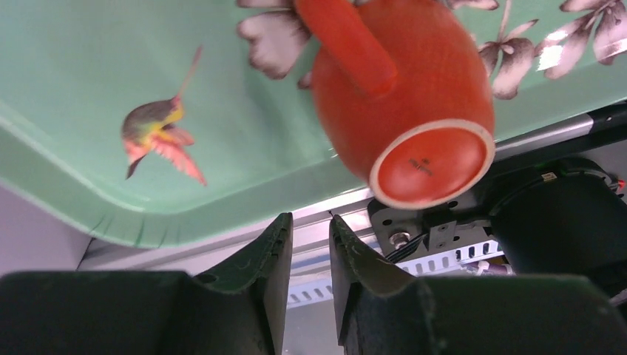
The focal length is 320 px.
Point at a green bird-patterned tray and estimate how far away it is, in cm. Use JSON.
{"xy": [157, 164], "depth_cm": 15.6}
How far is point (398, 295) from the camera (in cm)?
4.0
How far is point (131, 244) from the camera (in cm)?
17.6
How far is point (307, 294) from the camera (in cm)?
27.3
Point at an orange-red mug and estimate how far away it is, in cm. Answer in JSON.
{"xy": [401, 92], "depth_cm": 8.5}
